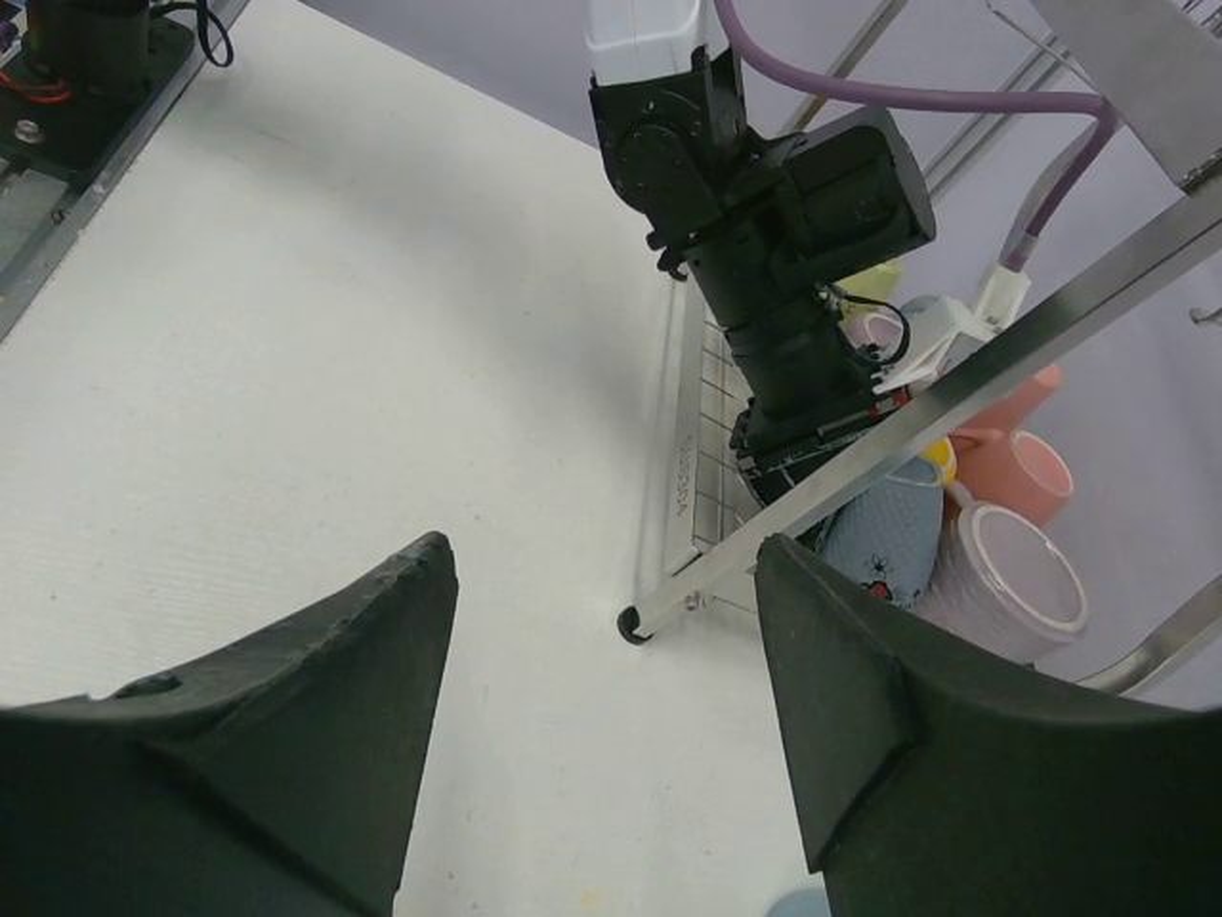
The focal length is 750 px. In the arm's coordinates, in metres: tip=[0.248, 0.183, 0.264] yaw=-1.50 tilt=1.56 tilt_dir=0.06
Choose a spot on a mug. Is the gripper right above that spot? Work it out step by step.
Mug: at (884, 533)
Going straight down, the gripper lands at: (336, 819)
Gap right in the image ≈ 0.256 m
Gap up in the image ≈ 0.160 m
Image right, in the arm's axes = (cos(yaw), sin(yaw)) = (cos(-1.50), sin(-1.50)) = (0.071, -0.997)
Image up, in the arm's axes = (-sin(yaw), cos(yaw)) = (0.997, 0.071)
Move = gap right · image right + gap up · image up = 0.256 · (0.071, -0.997) + 0.160 · (0.997, 0.071) = (0.178, -0.244) m
Target = tip + move = (0.248, 0.183) + (0.178, -0.244) = (0.426, -0.061) m
Length of the move = √(0.178² + (-0.244)²) = 0.302 m
Lined up (within 0.02 m)? 0.302 ≥ 0.02, so no
